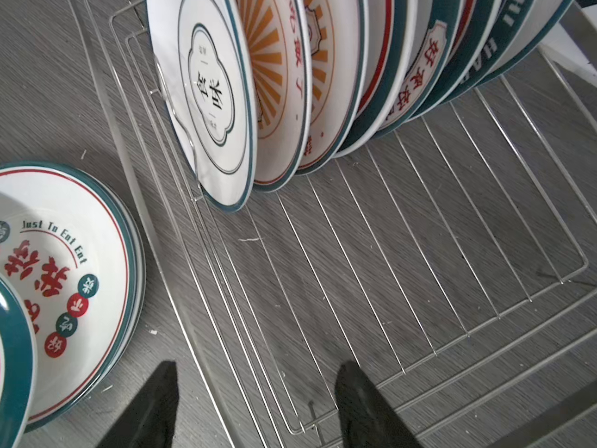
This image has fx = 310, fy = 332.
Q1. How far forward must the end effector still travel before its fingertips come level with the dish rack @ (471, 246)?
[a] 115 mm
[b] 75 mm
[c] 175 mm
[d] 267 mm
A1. [c]

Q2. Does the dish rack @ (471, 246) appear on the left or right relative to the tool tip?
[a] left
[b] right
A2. [b]

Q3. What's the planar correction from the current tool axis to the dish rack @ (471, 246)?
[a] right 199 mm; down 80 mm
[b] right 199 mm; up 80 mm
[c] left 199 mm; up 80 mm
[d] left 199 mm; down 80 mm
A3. [a]

